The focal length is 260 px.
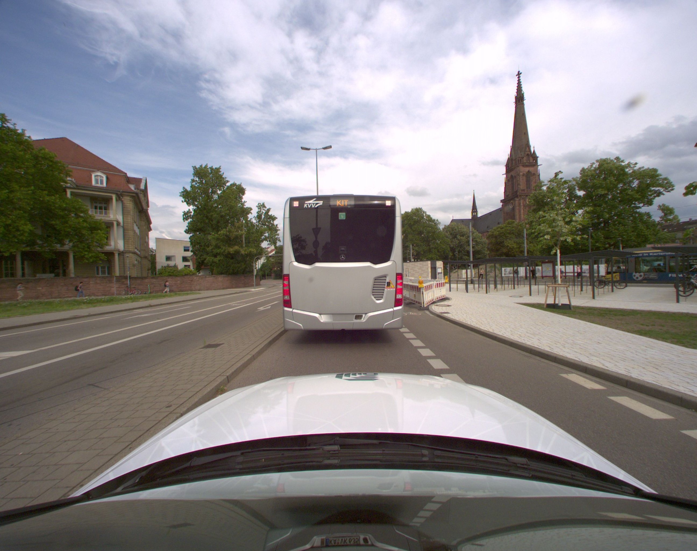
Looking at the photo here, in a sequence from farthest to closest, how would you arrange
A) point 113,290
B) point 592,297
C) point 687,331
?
1. point 113,290
2. point 592,297
3. point 687,331

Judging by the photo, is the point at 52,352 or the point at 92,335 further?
the point at 92,335

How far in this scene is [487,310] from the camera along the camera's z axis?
10097 mm

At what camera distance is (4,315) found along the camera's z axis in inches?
518

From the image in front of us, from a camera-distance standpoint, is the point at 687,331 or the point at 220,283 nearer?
the point at 687,331

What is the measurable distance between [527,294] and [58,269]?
62.7m

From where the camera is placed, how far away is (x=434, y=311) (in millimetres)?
9854

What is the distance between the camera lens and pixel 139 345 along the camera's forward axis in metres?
6.57

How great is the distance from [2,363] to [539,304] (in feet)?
61.2

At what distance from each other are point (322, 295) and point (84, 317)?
1629 centimetres

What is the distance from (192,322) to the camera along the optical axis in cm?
996

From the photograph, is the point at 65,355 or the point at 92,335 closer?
the point at 65,355

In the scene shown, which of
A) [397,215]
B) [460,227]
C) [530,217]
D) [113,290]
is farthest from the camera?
[460,227]

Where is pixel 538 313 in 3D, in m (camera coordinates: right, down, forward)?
(6.59, 1.40, 9.28)

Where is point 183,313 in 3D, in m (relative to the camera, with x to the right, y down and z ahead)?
(-8.68, 1.99, 13.33)

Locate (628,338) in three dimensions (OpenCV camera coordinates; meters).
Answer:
(5.97, 1.37, 5.65)

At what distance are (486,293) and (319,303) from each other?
17006 mm

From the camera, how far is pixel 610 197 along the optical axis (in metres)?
46.8

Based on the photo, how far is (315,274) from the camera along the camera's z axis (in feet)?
17.4

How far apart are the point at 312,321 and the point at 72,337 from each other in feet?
28.4

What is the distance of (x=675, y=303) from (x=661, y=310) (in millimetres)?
2339

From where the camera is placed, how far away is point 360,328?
5199 mm

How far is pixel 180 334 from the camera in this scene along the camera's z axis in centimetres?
761
